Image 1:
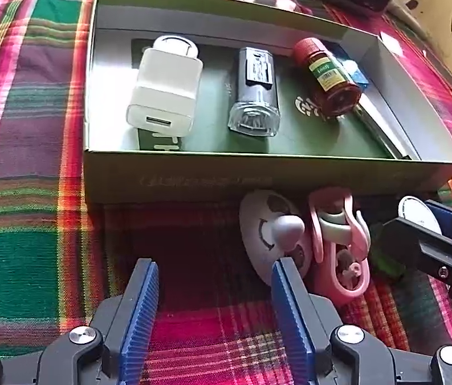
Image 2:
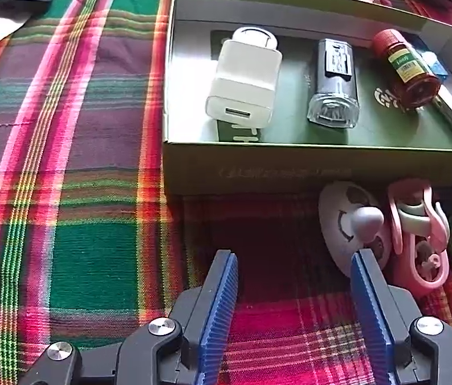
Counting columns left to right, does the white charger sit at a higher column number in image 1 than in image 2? no
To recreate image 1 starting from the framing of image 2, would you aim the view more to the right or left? right
